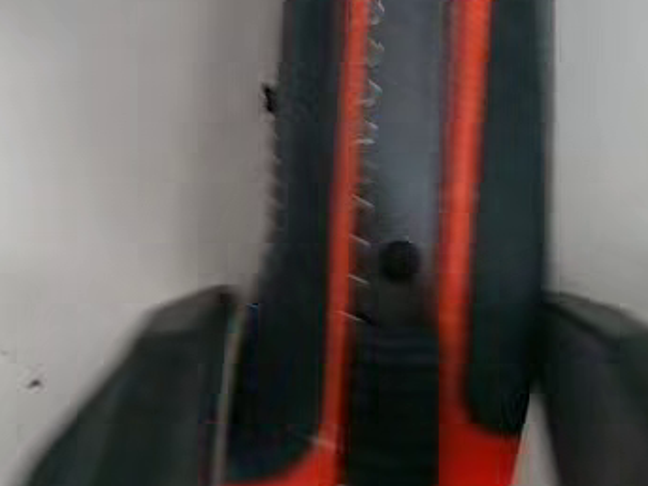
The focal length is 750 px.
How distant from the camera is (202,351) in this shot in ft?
0.279

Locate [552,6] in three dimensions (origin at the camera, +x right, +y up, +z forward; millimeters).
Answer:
(27, 28, 90)

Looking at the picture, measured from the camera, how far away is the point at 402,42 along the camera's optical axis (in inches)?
3.37

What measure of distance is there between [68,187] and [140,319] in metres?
0.020

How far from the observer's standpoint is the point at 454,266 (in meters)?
0.087

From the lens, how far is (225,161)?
9.4 centimetres

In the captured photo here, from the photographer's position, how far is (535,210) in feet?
0.296

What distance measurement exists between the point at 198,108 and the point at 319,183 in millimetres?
19

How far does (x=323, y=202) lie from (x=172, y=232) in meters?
0.021

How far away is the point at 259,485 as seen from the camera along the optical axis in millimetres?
93

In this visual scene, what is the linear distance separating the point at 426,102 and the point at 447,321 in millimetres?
25

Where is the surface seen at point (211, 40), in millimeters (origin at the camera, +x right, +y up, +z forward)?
(-14, 25, 93)

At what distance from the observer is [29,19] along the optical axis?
0.094 metres

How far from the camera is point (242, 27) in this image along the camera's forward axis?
0.301ft

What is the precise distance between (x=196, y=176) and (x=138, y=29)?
20 mm

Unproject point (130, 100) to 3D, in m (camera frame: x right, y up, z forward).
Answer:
(-0.024, 0.018, 0.095)

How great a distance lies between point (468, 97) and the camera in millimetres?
86
